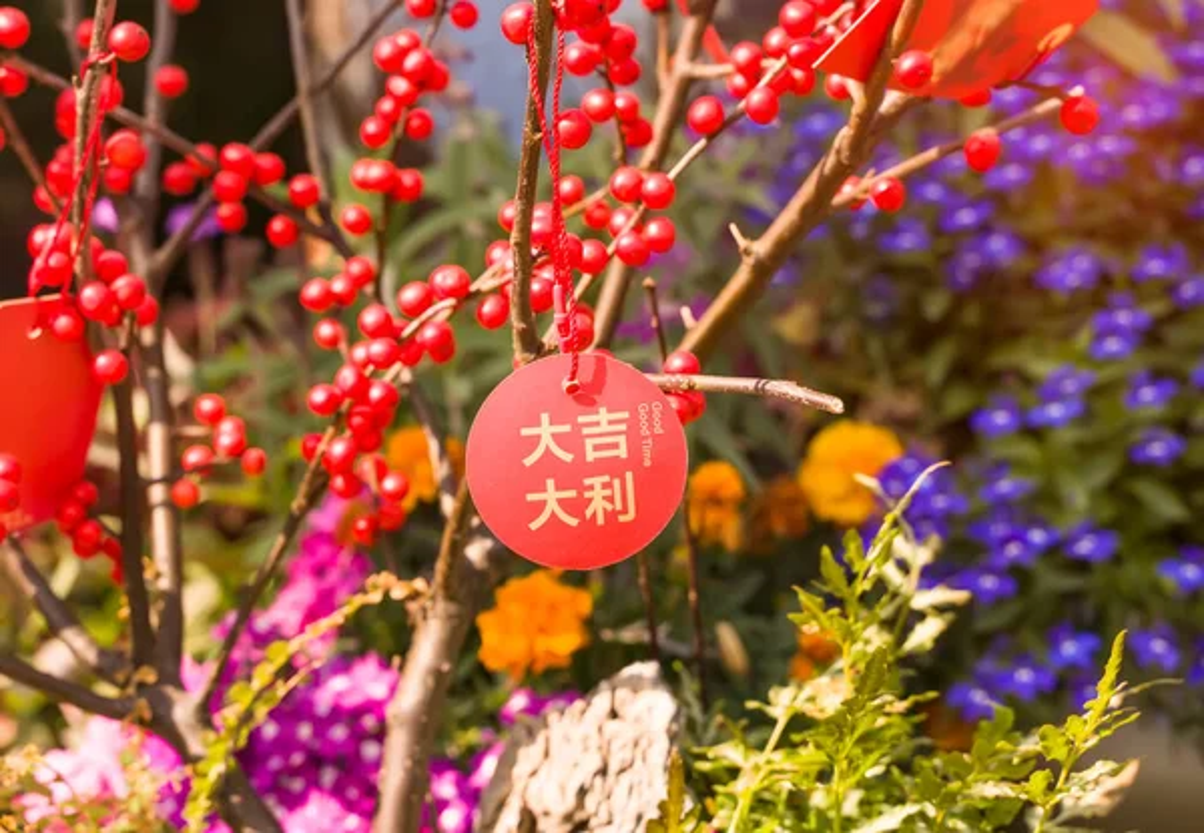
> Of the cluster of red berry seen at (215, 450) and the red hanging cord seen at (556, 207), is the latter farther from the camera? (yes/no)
no
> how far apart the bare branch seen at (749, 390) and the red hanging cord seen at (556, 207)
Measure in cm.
6.5cm
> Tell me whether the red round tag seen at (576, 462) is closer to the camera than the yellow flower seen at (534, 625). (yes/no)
yes
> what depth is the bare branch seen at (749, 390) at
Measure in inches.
17.5in
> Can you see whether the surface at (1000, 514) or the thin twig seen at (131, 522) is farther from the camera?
the surface at (1000, 514)
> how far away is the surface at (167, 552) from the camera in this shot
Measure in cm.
60.2cm
